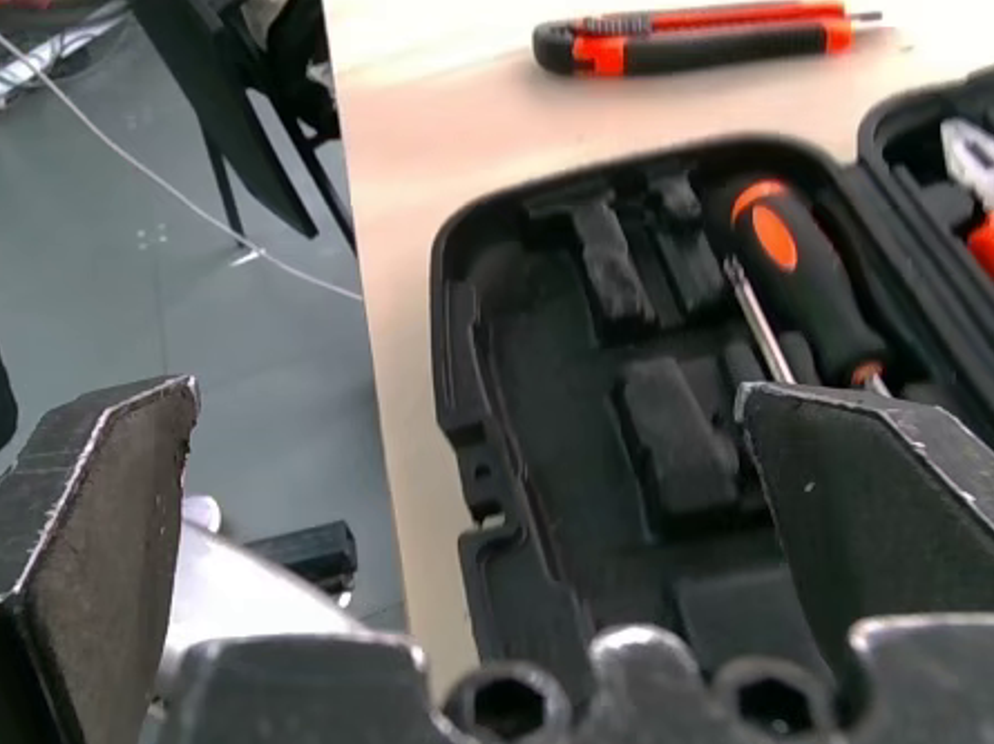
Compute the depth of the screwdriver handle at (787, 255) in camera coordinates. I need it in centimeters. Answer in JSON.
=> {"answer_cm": 27.3}
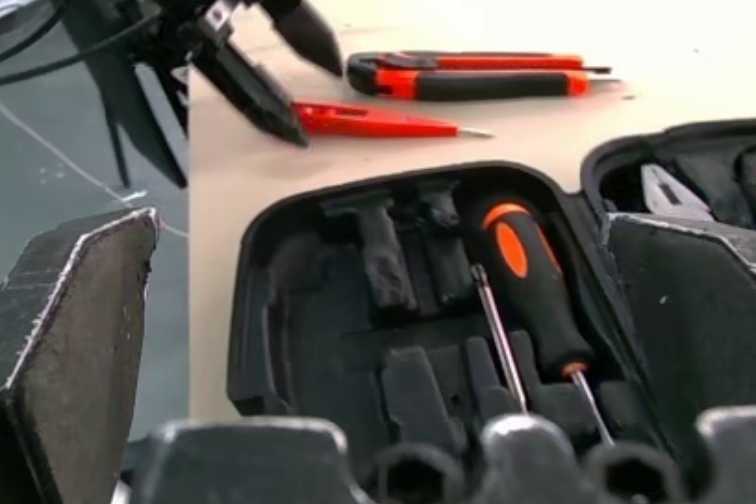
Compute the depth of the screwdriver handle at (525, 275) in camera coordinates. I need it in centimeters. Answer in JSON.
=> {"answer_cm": 28.4}
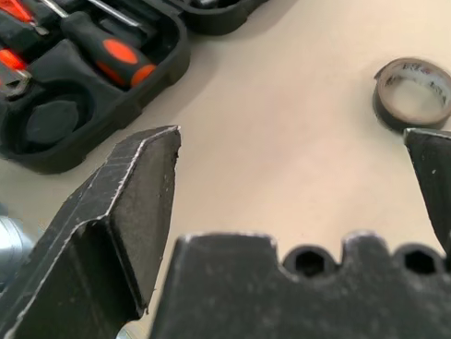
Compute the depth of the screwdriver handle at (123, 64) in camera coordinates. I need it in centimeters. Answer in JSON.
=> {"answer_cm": 24.1}
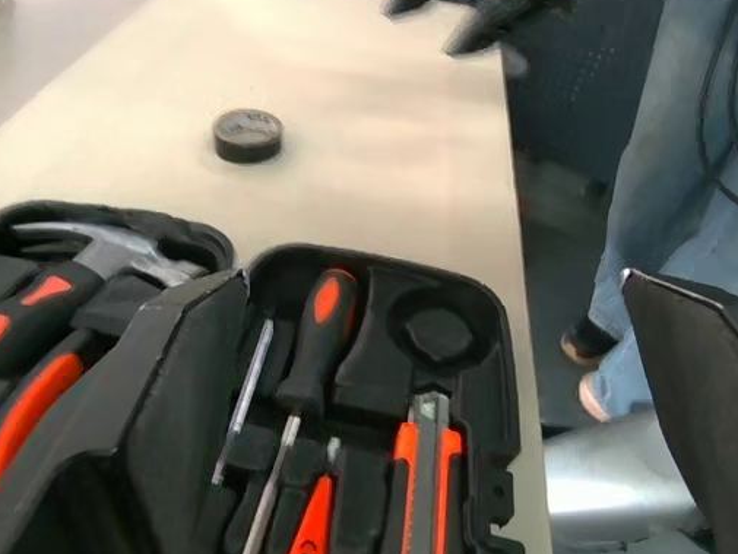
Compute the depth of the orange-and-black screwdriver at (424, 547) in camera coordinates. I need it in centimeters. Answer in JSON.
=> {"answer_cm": 21.7}
